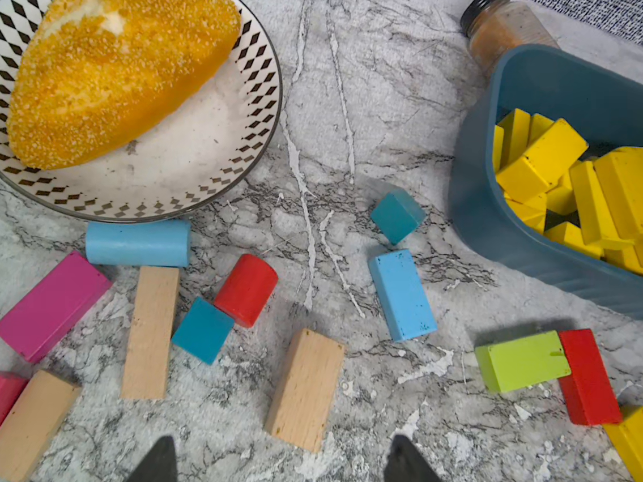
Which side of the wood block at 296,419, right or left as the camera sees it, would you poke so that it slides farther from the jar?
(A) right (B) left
(A) right

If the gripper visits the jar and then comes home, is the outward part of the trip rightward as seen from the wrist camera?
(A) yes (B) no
(A) yes

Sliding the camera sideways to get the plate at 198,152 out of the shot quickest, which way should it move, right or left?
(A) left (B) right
(B) right

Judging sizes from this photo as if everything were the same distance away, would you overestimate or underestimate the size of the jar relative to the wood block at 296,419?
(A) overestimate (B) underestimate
(B) underestimate

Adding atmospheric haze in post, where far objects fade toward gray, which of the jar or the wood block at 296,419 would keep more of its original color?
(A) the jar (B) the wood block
(B) the wood block

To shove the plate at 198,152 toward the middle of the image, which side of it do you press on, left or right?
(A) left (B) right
(A) left

